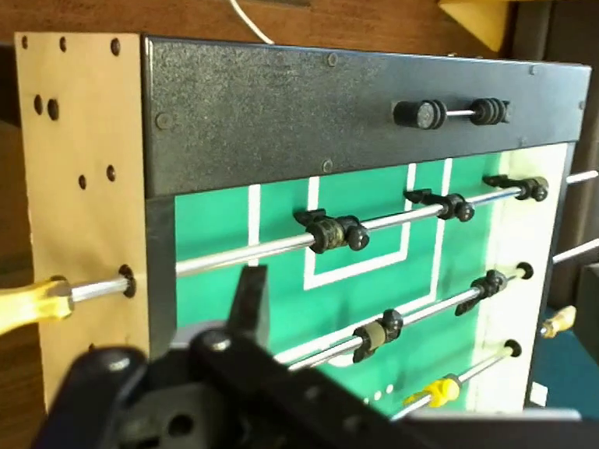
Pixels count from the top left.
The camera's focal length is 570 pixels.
What distance is the green-pitch wooden table near (270, 111) from the camera at?
roughly 19.5 in
What distance is the thin silver metal foosball rod near (244, 254) from the camera at?
roughly 21.6 in
What distance is pixel (118, 15) from the camera at?
roughly 52.6 in
What distance is pixel (460, 42) from the camera at?
roughly 91.5 in
What distance is pixel (336, 363) from the camera at?
roughly 32.9 in
